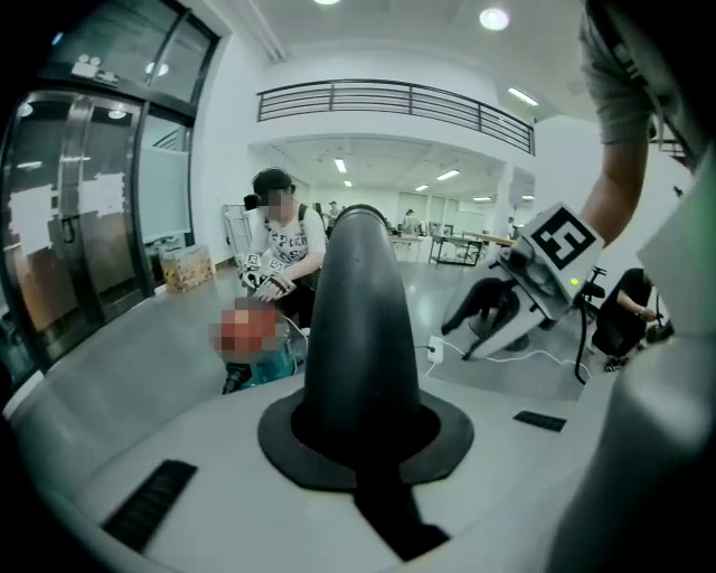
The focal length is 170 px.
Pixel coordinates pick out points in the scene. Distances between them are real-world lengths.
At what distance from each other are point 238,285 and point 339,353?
240.1cm

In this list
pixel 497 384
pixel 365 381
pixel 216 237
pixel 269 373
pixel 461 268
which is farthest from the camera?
pixel 461 268

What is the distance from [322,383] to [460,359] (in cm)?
119.5

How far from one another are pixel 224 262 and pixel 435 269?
3.830 m

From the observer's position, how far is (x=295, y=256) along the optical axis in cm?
103.0

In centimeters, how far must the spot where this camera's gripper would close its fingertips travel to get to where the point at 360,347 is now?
5.5

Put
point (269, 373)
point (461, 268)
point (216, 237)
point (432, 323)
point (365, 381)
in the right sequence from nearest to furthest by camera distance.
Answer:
point (365, 381) → point (269, 373) → point (432, 323) → point (216, 237) → point (461, 268)

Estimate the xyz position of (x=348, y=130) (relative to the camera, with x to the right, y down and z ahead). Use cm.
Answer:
(-16.5, -280.7, 247.4)

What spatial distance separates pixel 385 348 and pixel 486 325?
167.4 cm

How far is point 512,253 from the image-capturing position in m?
0.152

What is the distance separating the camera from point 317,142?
2.919 meters

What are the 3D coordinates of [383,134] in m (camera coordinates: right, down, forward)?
(0.471, -2.730, 2.501)

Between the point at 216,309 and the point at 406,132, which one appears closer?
the point at 216,309

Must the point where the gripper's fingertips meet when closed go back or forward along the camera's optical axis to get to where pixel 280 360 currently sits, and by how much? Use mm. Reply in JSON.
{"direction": "forward", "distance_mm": 530}

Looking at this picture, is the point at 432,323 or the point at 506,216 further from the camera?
the point at 506,216

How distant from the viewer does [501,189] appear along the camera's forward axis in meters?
2.650

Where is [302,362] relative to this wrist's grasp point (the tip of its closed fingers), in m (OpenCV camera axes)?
(-0.326, 0.404, 0.794)

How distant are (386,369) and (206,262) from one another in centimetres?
299.6

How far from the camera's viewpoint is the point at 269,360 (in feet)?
1.921

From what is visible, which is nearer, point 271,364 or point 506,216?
point 271,364

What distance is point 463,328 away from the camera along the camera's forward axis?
1.255m

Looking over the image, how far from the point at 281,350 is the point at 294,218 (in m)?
0.736

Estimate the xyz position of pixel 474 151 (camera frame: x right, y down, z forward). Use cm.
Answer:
(233.3, -262.2, 244.8)

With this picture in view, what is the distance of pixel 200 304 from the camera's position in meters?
1.416

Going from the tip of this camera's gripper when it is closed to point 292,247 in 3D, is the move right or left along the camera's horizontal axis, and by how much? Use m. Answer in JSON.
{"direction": "left", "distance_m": 0.409}

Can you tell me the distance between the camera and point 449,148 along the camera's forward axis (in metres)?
2.604

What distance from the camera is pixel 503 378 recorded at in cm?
74.7
